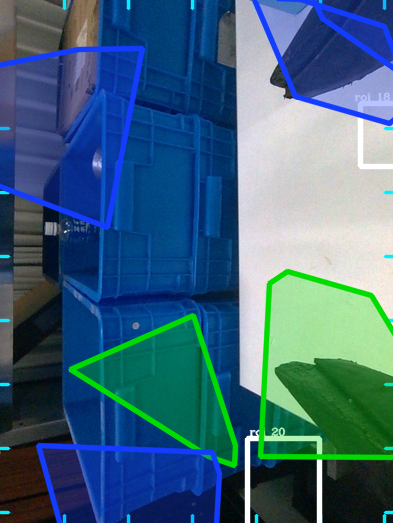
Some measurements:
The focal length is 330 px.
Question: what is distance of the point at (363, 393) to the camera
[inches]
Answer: 3.2

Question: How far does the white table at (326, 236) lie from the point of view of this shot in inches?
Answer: 15.4

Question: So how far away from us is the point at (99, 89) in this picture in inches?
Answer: 20.3

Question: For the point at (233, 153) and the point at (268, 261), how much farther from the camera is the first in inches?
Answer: 4.7

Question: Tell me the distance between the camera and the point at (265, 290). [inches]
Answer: 19.2

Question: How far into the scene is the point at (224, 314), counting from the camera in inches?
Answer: 21.5

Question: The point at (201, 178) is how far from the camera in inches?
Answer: 22.2

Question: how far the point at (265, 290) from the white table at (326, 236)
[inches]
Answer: 5.3

